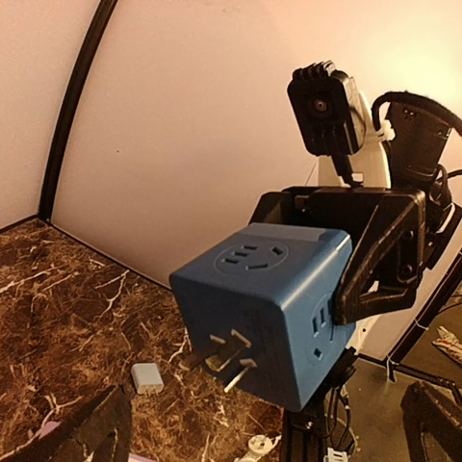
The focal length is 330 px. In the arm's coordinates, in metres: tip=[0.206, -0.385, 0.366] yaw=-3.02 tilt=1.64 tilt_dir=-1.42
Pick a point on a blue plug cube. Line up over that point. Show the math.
Blue plug cube: at (255, 297)
Going straight down, the gripper lands: below the image
Gap right in the image ≈ -0.015 m
Gap up in the image ≈ 0.025 m
Image right, in the arm's axes = (cos(yaw), sin(yaw)) = (cos(-3.02), sin(-3.02)) = (-0.993, -0.121)
Image up, in the arm's axes = (-sin(yaw), cos(yaw)) = (0.121, -0.993)
Move = gap right × image right + gap up × image up = -0.015 × (-0.993, -0.121) + 0.025 × (0.121, -0.993) = (0.018, -0.023) m
Target = tip + move = (0.206, -0.385) + (0.018, -0.023) = (0.224, -0.408) m
Distance to move = √(0.018² + (-0.023)²) = 0.029 m
Lined up to begin with (within 0.02 m)? 0.029 ≥ 0.02, so no
